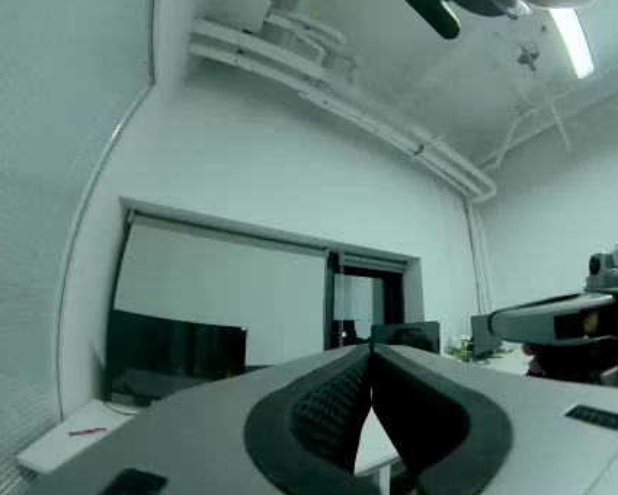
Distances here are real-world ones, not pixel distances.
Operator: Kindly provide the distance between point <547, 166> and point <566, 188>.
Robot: 43.0 centimeters
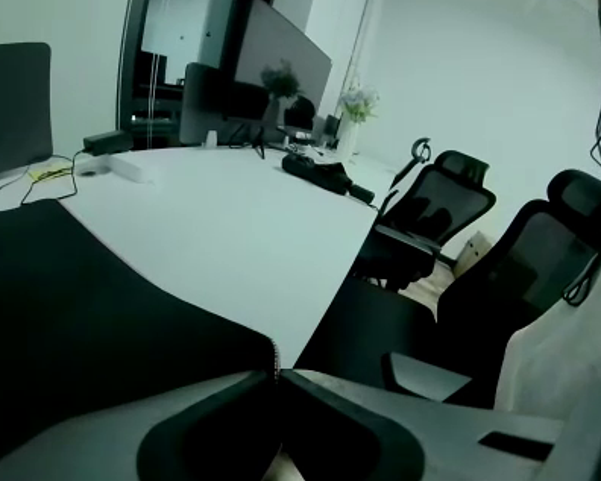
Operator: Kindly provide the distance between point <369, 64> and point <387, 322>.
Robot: 263.3 centimeters
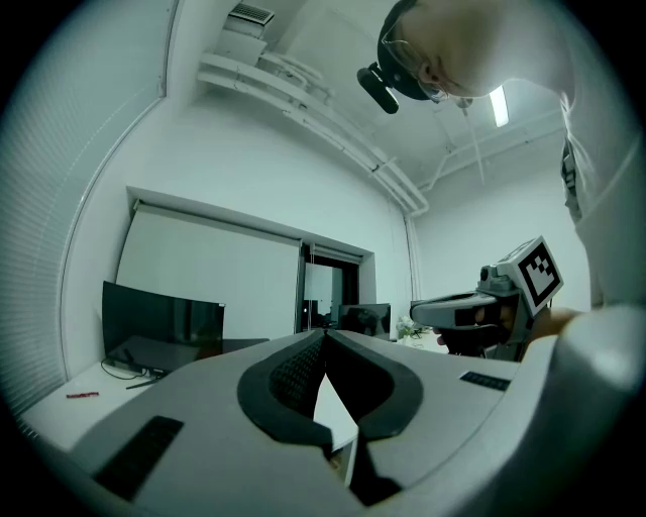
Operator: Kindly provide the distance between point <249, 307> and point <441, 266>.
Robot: 288.9 centimeters
